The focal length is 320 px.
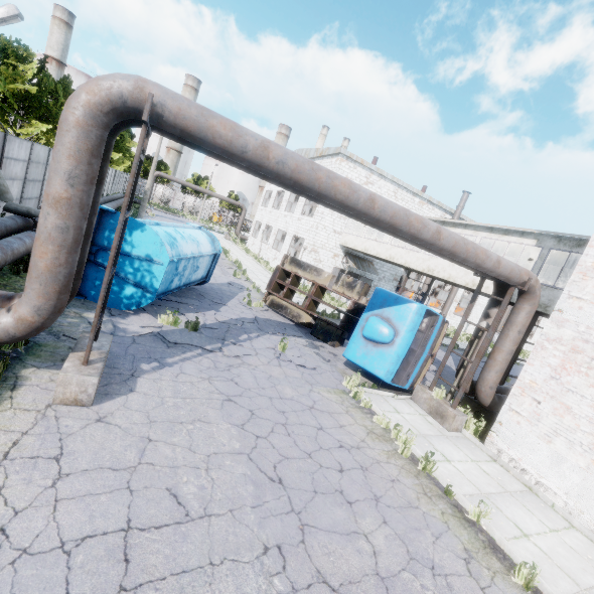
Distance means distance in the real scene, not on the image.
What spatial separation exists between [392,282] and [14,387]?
29.1 meters

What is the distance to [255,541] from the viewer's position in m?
4.33

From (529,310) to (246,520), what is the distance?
979 cm

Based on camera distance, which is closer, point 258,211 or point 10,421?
point 10,421

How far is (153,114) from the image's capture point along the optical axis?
4.86 meters

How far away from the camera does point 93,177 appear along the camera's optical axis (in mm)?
4913

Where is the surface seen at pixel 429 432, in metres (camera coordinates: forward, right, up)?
(9.31, 3.87, -3.95)

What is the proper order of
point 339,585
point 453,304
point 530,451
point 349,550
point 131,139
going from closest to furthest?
1. point 339,585
2. point 349,550
3. point 530,451
4. point 453,304
5. point 131,139

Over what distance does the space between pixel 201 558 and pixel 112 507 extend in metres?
1.30

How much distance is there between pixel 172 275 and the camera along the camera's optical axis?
1078 centimetres

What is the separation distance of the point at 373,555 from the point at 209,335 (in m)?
7.44

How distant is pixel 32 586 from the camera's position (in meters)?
3.13

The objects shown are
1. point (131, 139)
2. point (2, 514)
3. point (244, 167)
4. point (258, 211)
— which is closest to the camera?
point (2, 514)

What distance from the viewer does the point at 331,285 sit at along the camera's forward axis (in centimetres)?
1525

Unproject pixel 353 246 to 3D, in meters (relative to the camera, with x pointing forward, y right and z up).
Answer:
(25.38, 4.52, 4.01)

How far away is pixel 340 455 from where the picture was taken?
6791mm

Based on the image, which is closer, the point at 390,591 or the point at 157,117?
the point at 390,591

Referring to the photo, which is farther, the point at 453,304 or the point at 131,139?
the point at 131,139

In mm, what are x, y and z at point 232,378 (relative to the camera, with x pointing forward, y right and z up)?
(8351, -1669, -2095)

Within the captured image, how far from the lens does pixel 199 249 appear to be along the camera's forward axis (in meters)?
12.7

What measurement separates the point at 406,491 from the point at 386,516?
1051 mm

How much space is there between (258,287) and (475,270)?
44.6ft

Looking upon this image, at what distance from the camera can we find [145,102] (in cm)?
474
